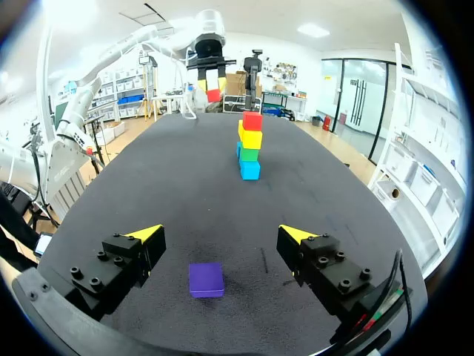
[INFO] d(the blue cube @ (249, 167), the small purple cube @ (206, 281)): 21.2 cm
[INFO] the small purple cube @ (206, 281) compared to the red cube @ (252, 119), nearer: the small purple cube
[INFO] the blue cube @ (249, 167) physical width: 3.5 cm
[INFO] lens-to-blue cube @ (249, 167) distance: 28.6 cm
